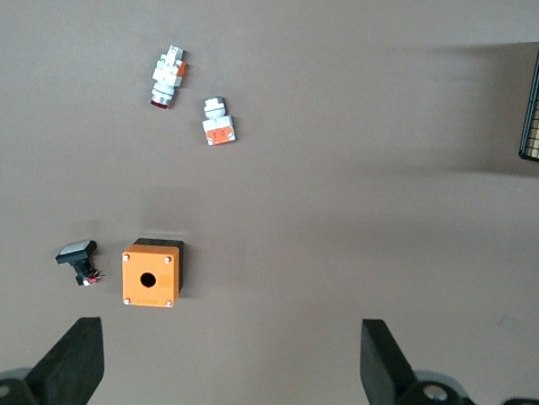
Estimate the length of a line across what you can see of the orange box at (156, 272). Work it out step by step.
Real span ≈ 8.3 cm
Edges: (122, 271), (183, 273)
Span in pixels = sqrt((183 - 122)^2 + (273 - 271)^2) = 61 px
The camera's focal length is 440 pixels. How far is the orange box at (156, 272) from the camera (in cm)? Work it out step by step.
Distance = focal length * real span / span in pixels = 440 * 8.3 / 61 = 59.9 cm
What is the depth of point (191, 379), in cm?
69.2
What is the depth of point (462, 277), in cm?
64.3
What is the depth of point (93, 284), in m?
0.671
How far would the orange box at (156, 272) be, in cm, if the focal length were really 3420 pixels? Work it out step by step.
Distance = focal length * real span / span in pixels = 3420 * 8.3 / 61 = 465.3 cm
